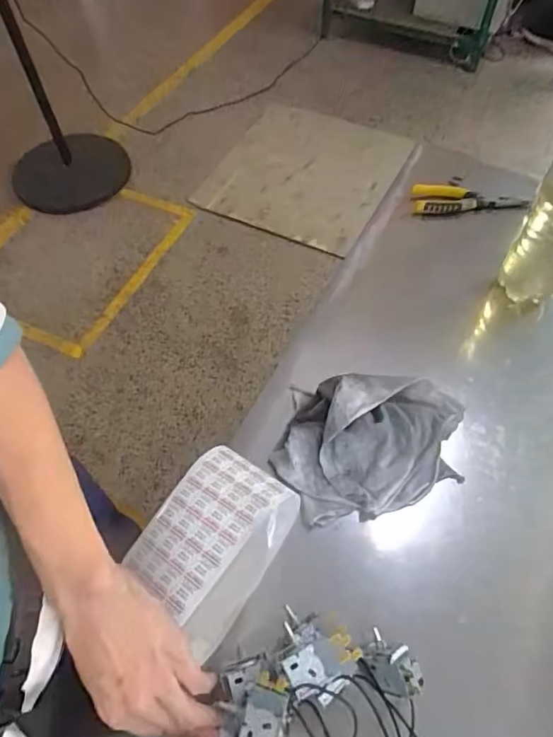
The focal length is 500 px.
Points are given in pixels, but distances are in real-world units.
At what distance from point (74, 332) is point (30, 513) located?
1.420 meters

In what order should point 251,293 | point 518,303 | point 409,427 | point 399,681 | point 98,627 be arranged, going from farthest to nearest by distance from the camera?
1. point 251,293
2. point 518,303
3. point 409,427
4. point 399,681
5. point 98,627

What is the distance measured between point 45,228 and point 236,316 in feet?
2.748

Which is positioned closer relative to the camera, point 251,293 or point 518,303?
point 518,303

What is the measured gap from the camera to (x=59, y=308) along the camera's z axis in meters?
1.687

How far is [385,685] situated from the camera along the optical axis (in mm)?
442

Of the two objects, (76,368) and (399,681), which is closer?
(399,681)

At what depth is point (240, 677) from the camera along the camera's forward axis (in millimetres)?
424

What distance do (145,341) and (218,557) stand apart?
124.6 centimetres

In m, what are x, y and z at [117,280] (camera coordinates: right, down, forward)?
(-0.557, -0.309, 1.759)

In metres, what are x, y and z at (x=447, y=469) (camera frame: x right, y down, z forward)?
(0.196, 0.115, 0.572)

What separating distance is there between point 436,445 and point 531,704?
0.834 ft

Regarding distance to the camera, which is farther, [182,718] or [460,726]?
[460,726]

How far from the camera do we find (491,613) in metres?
0.502

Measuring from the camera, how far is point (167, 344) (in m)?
1.613

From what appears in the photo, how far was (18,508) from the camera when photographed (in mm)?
338

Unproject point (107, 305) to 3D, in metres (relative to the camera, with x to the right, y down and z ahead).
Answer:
(-0.572, -0.215, 1.702)

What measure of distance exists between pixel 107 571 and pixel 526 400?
0.535 meters

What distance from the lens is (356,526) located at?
55.5 cm

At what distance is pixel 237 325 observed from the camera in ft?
5.431

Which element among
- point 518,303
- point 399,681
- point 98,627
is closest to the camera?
point 98,627

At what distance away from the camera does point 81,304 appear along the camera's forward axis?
1.699m

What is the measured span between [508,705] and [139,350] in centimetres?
135.3
